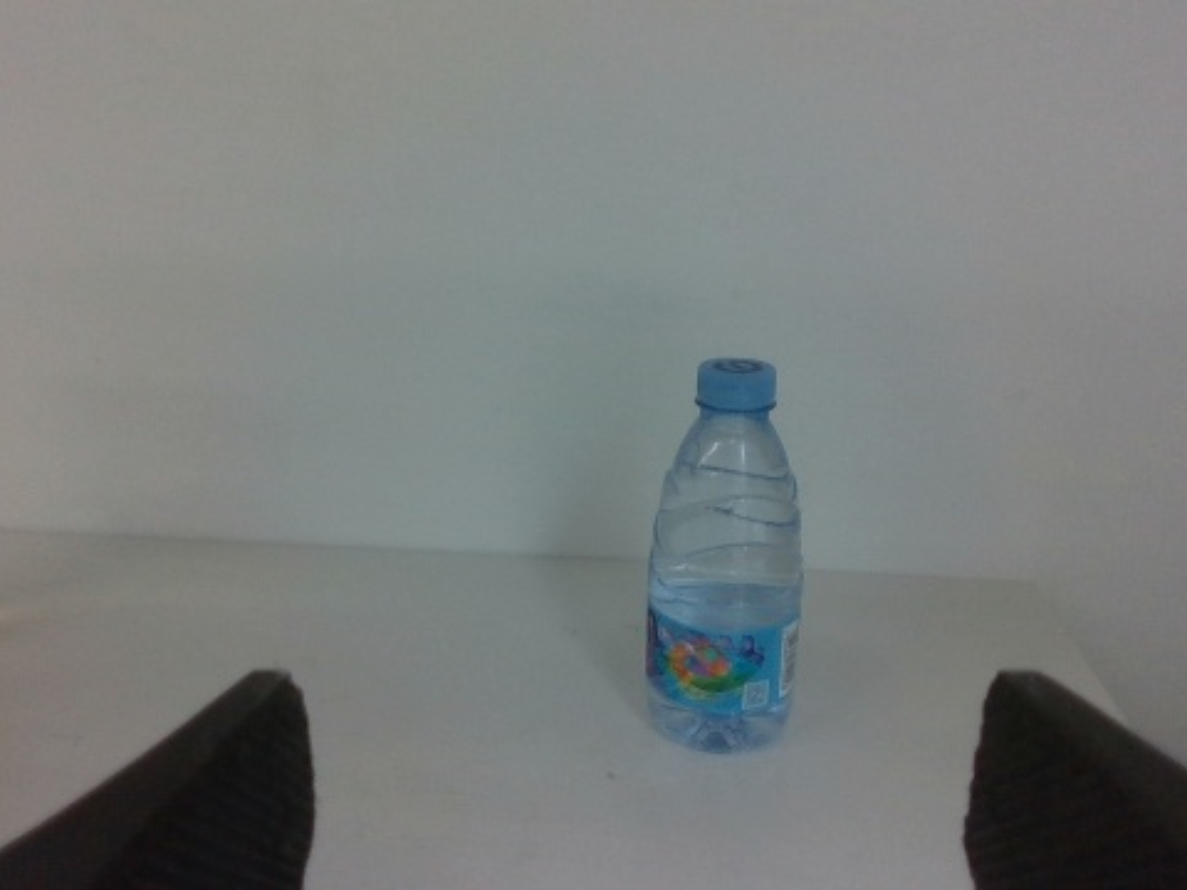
Estimate the physical length of the bottle @ (725, 579) from the picture. Tell me briefly.
Answer: Roughly 16.7cm at its longest.
Measure the width of the bottle @ (725, 579) from the image. Answer in a sentence.
Answer: That'd be about 6.2cm.
